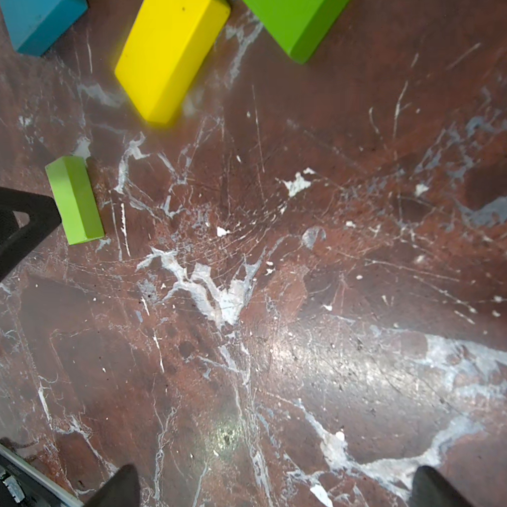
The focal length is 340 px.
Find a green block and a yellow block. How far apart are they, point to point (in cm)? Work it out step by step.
Green block: pixel (69, 178), depth ~ 21.6 cm
Yellow block: pixel (182, 16), depth ~ 14.3 cm
Gap in the image plane ~ 10.1 cm
Depth gap = 21.6 - 14.3 = 7.3 cm
Distance = sqrt(gap in the image plane**2 + depth gap**2) = sqrt(10.1**2 + 7.3**2) = 12.5 cm
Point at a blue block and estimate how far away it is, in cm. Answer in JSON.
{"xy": [41, 8], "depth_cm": 18.5}
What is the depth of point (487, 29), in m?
0.107
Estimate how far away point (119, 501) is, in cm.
8.2
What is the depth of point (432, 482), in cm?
8.4
